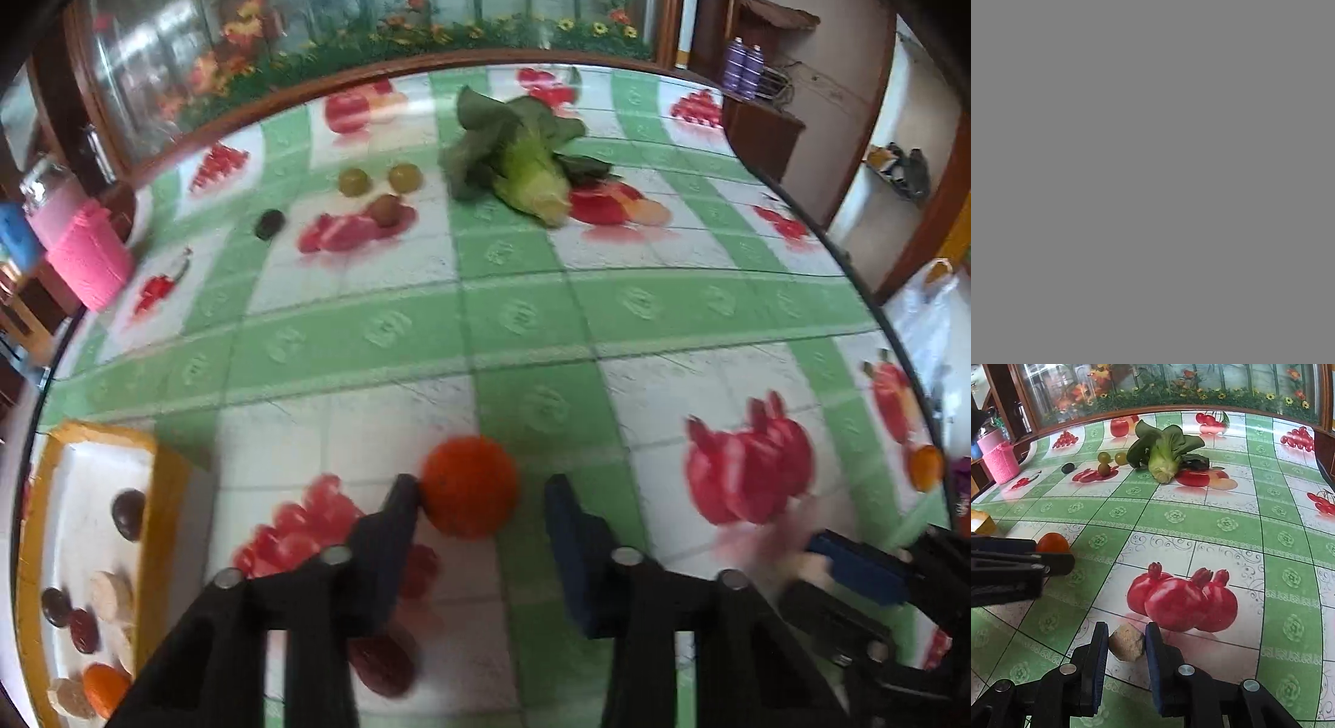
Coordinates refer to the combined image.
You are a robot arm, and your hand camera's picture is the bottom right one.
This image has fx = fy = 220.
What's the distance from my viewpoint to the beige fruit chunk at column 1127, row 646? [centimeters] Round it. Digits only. 11
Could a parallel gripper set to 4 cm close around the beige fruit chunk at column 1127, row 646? yes
